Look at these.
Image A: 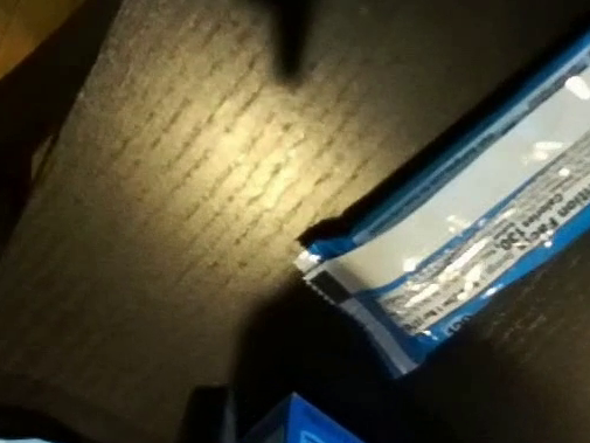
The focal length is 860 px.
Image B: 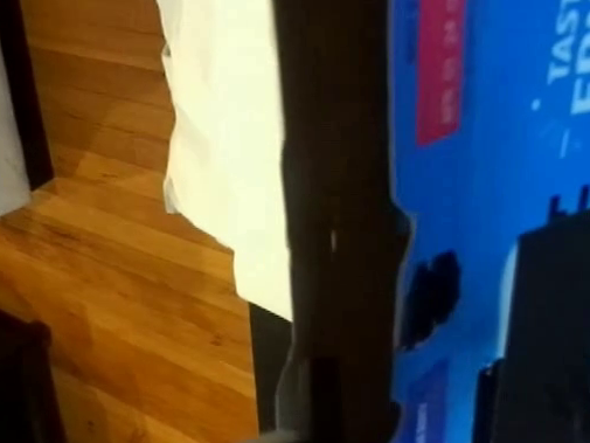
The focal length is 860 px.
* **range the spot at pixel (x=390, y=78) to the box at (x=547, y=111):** 4.9 centimeters.
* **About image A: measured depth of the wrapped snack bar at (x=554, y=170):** 23.5 centimeters.
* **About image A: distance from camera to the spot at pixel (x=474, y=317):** 27.3 centimeters.
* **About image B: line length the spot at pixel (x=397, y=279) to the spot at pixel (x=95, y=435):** 229.8 centimeters.
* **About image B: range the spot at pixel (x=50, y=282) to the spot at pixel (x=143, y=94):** 69.6 centimeters.
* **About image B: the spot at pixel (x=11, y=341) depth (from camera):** 224.2 centimeters.
